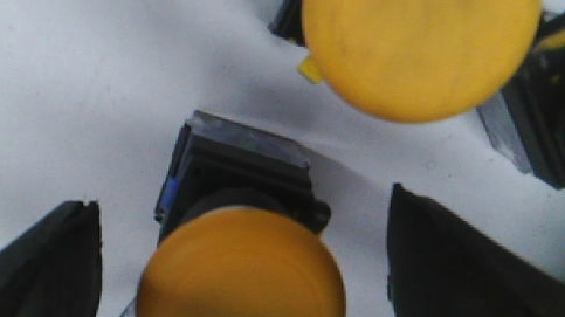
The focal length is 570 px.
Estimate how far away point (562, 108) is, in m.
0.133
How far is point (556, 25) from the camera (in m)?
0.150
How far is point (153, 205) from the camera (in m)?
0.178
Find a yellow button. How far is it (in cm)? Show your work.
Pixel: (422, 2)
Edges: (303, 0), (541, 0)
Size in the image = 541 - 303 = 238 px
Actual size: about 3.8 cm
Distance = focal length * actual size / size in the image = 570 * 3.8 / 238 = 9.1 cm
